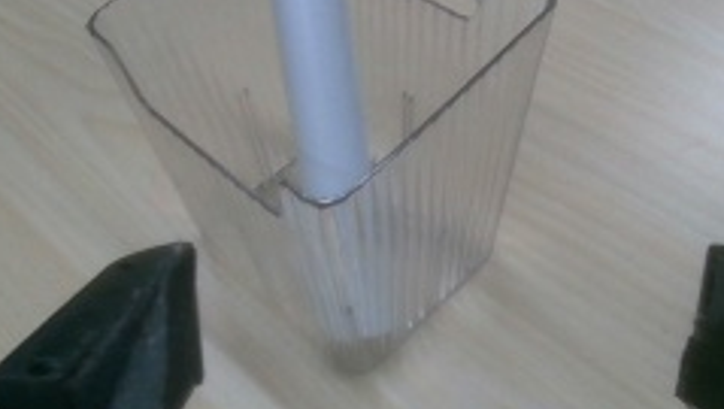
Which is the far one, pixel (x=16, y=137) or pixel (x=674, y=365)?
a: pixel (x=16, y=137)
b: pixel (x=674, y=365)
a
Which is the far one, pixel (x=34, y=180) or pixel (x=116, y=40)?
a: pixel (x=116, y=40)
b: pixel (x=34, y=180)
b
Which is the far one, pixel (x=604, y=252) or pixel (x=83, y=328)?
a: pixel (x=604, y=252)
b: pixel (x=83, y=328)
a
Pixel (x=528, y=68) — depth?
a: 4.8 inches
b: 7.1 inches
c: 3.2 inches
b
Say how far pixel (x=528, y=68) is from pixel (x=83, y=328).
a: 2.6 inches
b: 5.6 inches
b
If I drew a straight line from pixel (x=674, y=365) to pixel (x=116, y=40), how long would it be?
a: 18.8 inches
b: 8.6 inches
b
